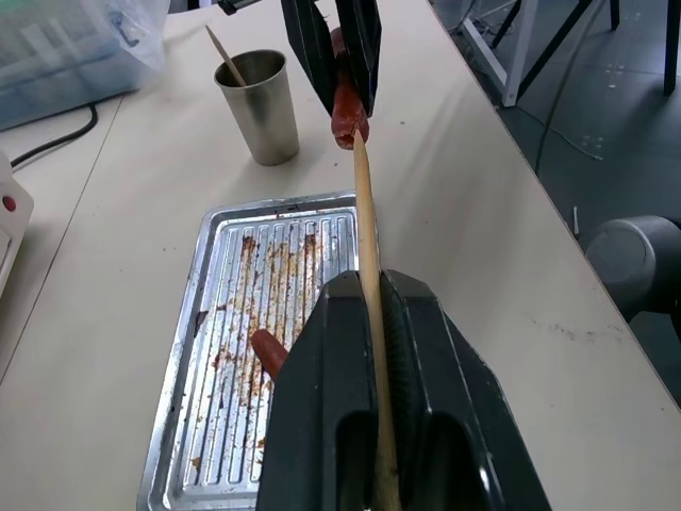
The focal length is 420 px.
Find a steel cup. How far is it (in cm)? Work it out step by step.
Pixel: (262, 108)
Endpoints: (247, 52), (265, 164)
Size in pixels = √((265 − 247)² + (164 − 52)²) = 113 px
True size ≈ 9.7 cm
Depth = focal length × true size / size in pixels = 420 × 9.7 / 113 = 36.1 cm
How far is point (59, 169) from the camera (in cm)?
45.2
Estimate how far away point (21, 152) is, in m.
0.49
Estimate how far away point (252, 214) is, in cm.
34.2
